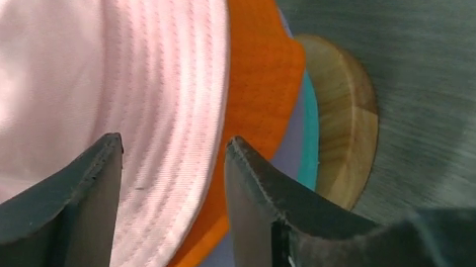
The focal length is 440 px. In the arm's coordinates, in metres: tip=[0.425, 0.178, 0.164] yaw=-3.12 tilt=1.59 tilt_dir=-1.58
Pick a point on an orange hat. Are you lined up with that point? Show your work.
Orange hat: at (268, 60)
Going straight down, the gripper lands at: (426, 240)
Error right in the image ≈ 0.013 m, after correcting for the viewing angle (in raw pixels, the point is left of the landing spot)
Error up in the image ≈ 0.056 m
Image right, in the arm's axes = (cos(yaw), sin(yaw)) = (cos(-3.12), sin(-3.12)) = (-1.000, -0.022)
Image up, in the arm's axes = (-sin(yaw), cos(yaw)) = (0.022, -1.000)
Move = error right × image right + error up × image up = 0.013 × (-1.000, -0.022) + 0.056 × (0.022, -1.000) = (-0.012, -0.056) m
Goal = tip + move = (0.425, 0.178) + (-0.012, -0.056) = (0.413, 0.122) m
Length of the move = √((-0.012)² + (-0.056)²) = 0.057 m
Lined up (within 0.02 m)? 0.057 ≥ 0.02, so no
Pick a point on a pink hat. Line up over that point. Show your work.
Pink hat: at (36, 39)
Going straight down, the gripper lands at: (426, 240)
Error right in the image ≈ -0.018 m
Error up in the image ≈ 0.040 m
Image right, in the arm's axes = (cos(yaw), sin(yaw)) = (cos(-3.12), sin(-3.12)) = (-1.000, -0.022)
Image up, in the arm's axes = (-sin(yaw), cos(yaw)) = (0.022, -1.000)
Move = error right × image right + error up × image up = -0.018 × (-1.000, -0.022) + 0.040 × (0.022, -1.000) = (0.019, -0.040) m
Goal = tip + move = (0.425, 0.178) + (0.019, -0.040) = (0.444, 0.138) m
Length of the move = √(0.019² + (-0.040)²) = 0.044 m
Lined up to begin with (within 0.02 m)? 0.044 ≥ 0.02, so no
